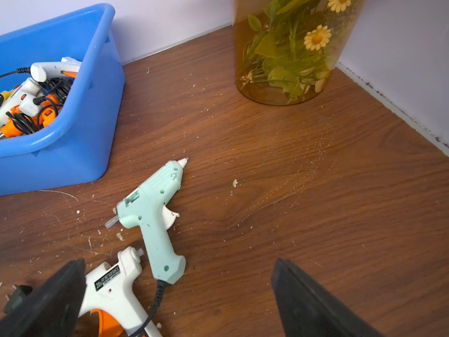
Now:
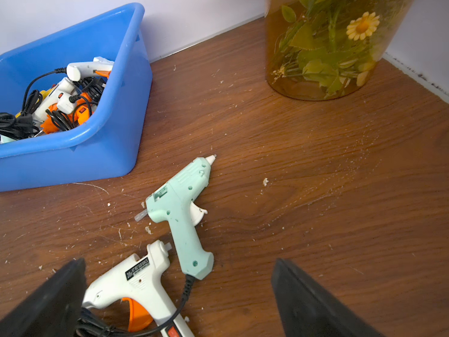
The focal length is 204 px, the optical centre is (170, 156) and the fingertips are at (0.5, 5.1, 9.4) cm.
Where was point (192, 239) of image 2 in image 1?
[164, 243]
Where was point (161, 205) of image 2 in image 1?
[133, 211]
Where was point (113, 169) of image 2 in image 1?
[82, 175]
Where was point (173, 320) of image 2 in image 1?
[144, 328]
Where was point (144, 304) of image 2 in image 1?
[114, 314]
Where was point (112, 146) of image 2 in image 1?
[80, 150]
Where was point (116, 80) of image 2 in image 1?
[83, 82]
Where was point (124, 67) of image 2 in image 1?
[92, 68]
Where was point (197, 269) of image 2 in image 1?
[169, 274]
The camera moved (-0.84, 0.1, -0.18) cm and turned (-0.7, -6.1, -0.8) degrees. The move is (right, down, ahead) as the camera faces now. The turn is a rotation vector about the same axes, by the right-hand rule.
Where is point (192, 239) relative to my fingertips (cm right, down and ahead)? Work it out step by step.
Match in image 1: (164, 243)
Lens distortion: small
Corrected for the turn = (164, 243) rotated by (0.7, 6.1, 0.8) degrees = (185, 240)
Shift in x = 185 − 192 = -7 px, too small to triangulate
Depth by eye ≈ 22.1 cm
Right of the camera ≈ 2.4 cm
Down from the camera ≈ 8.3 cm
From the fingertips = (right, down, depth) − fingertips = (2.4, 8.3, 22.1) − (0.5, 5.1, 9.4) = (1.9, 3.2, 12.7) cm
Between the fingers? no
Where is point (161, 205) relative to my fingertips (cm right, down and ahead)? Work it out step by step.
Match in image 1: (133, 211)
Lens distortion: small
Corrected for the turn = (133, 211) rotated by (0.7, 6.1, 0.8) degrees = (154, 207)
Shift in x = 154 − 161 = -7 px, too small to triangulate
Depth by eye ≈ 25.4 cm
Right of the camera ≈ -1.1 cm
Down from the camera ≈ 5.7 cm
From the fingertips = (right, down, depth) − fingertips = (-1.1, 5.7, 25.4) − (0.5, 5.1, 9.4) = (-1.6, 0.6, 16.0) cm
Between the fingers? no
